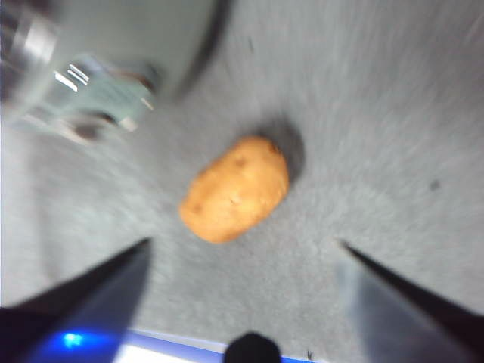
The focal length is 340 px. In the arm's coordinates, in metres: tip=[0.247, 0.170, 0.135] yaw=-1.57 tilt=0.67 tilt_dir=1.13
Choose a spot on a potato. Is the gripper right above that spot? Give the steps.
Potato: at (243, 185)
Spot straight below the gripper: (356, 203)
Error right in the picture ≈ -0.061 m
Error up in the picture ≈ 0.012 m
Picture right, in the arm's axes = (cos(yaw), sin(yaw)) = (cos(-1.57), sin(-1.57)) = (0.001, -1.000)
Picture up, in the arm's axes = (-sin(yaw), cos(yaw)) = (1.000, 0.001)
Move = error right × picture right + error up × picture up = -0.061 × (0.001, -1.000) + 0.012 × (1.000, 0.001) = (0.012, 0.061) m
Target = tip + move = (0.247, 0.170) + (0.012, 0.061) = (0.259, 0.231) m
Length of the move = √(0.012² + 0.061²) = 0.062 m
Lined up (within 0.02 m)? 0.062 ≥ 0.02, so no
